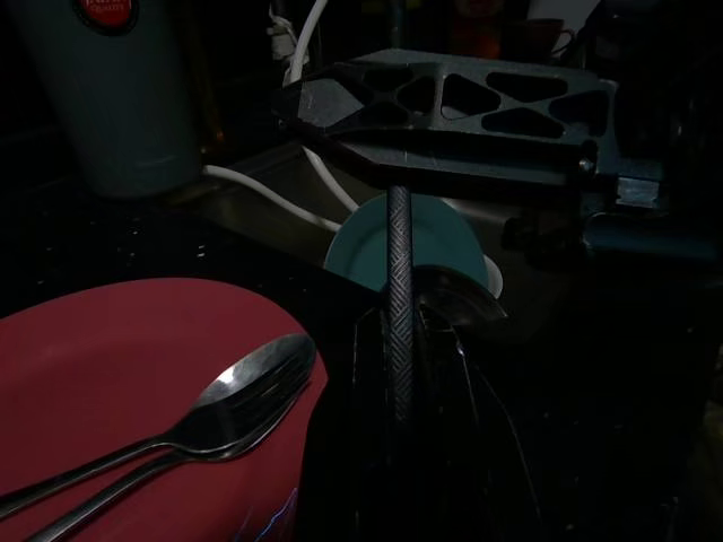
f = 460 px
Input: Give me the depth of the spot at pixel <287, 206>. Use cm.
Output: 47.3 centimetres
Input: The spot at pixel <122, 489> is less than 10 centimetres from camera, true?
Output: no
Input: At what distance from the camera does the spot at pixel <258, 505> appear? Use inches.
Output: 6.0 inches
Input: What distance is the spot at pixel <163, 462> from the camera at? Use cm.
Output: 17.0 centimetres
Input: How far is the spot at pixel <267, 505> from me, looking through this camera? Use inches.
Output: 6.0 inches
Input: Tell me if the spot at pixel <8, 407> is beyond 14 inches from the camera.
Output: no
